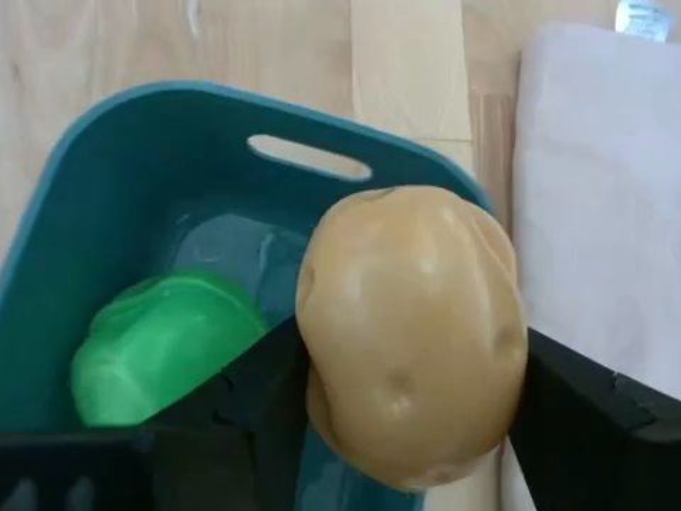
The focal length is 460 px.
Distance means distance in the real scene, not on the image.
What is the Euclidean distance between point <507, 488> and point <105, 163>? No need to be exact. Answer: 16 cm
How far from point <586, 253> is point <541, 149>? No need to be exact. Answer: 4 cm
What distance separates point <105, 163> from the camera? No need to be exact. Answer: 11 cm
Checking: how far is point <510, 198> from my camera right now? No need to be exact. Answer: 18 cm
